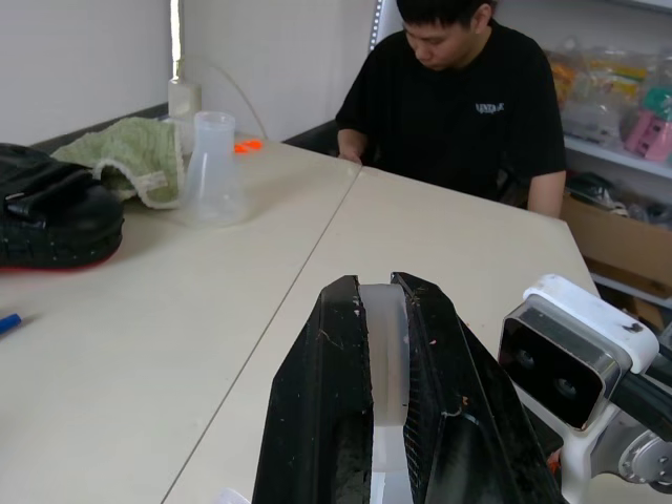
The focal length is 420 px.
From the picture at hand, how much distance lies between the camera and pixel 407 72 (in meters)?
0.976

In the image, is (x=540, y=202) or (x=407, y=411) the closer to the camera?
(x=407, y=411)

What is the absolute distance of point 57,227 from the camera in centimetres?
38.6

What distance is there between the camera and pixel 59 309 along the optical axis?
0.372m

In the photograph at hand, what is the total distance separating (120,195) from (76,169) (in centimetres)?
7.2

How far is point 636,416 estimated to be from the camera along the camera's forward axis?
0.467ft

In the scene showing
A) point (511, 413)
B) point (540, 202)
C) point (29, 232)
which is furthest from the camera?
point (540, 202)

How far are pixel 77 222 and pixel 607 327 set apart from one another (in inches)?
17.29

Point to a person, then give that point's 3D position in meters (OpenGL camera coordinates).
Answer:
[452,95], at (0.274, 0.376, -0.961)

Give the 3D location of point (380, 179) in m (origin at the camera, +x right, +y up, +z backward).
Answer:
(0.085, 0.142, -0.770)

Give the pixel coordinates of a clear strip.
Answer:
(385,358)

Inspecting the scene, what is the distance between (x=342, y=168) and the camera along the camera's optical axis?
0.777 m

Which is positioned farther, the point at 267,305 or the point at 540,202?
the point at 540,202

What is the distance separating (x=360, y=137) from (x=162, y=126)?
62.9 cm

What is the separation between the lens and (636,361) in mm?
138

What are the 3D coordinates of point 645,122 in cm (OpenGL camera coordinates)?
(110.4, 47.4, -144.6)

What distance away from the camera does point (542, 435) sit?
170 mm

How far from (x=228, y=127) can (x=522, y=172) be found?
76.4 centimetres

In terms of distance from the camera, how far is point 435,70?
0.950 meters
